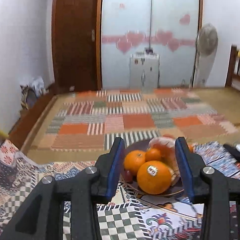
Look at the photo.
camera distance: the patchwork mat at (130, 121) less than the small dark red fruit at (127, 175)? nope
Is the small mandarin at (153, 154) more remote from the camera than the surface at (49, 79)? nope
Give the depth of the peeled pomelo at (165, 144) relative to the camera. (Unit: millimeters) around 304 millimeters
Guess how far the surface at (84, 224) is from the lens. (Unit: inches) around 2.2 inches
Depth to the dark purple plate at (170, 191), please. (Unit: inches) around 10.9 inches
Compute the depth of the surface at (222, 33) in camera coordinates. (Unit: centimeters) around 137.7 centimeters
